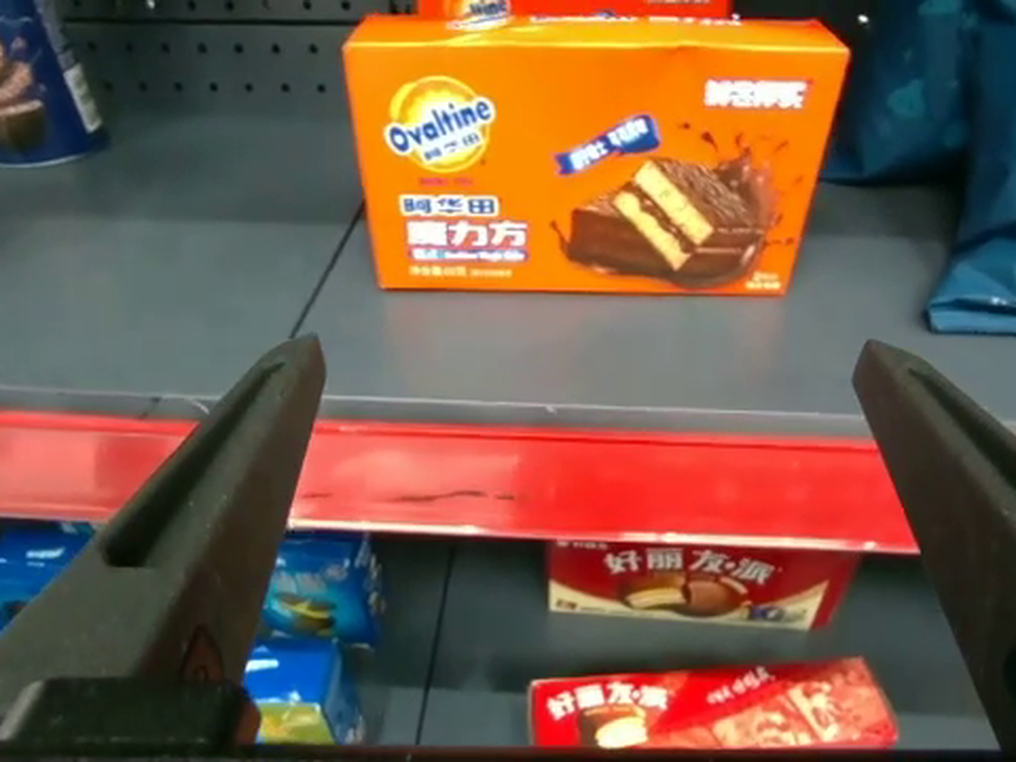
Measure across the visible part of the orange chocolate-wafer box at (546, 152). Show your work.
Physical span: about 18.3 cm
Endpoints: (359, 150), (820, 157)
Span in pixels = sqrt((820 - 359)^2 + (157 - 150)^2) = 461 px
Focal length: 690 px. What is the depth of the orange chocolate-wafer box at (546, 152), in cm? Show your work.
Depth = focal length * physical span / span in pixels = 690 * 18.3 / 461 = 27.4 cm
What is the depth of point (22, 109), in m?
0.385
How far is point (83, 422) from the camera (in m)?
0.254
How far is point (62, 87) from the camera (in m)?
0.396
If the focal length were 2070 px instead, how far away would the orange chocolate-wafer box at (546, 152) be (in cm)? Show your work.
Depth = focal length * physical span / span in pixels = 2070 * 18.3 / 461 = 82.2 cm
